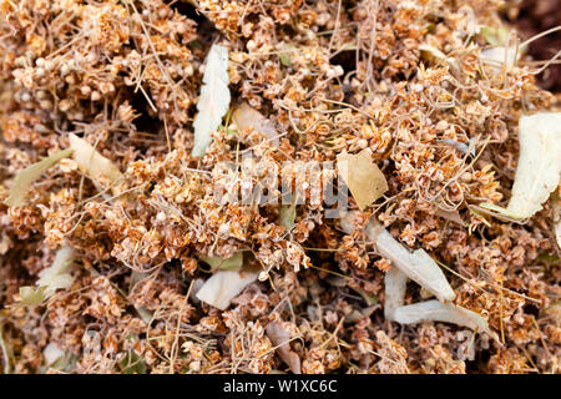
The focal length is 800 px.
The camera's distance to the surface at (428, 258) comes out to 275 mm.
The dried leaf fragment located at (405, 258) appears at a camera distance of 275 mm.
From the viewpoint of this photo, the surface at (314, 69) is 288 mm away.
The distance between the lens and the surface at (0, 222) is 307 mm.
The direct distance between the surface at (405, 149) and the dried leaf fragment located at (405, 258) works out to 38 mm.
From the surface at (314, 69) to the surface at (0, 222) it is 134 mm.
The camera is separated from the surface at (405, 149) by 267 mm.
